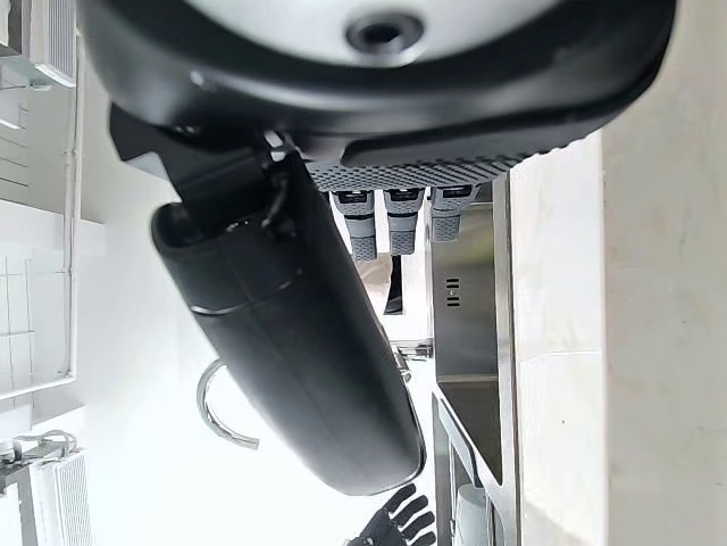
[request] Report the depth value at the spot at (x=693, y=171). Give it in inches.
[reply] 5.6 in
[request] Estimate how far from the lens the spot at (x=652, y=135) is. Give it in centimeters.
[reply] 14.2 cm
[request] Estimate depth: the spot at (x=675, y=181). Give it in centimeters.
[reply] 14.1 cm
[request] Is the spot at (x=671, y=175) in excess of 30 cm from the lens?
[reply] no
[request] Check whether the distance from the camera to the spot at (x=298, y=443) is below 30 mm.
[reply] no
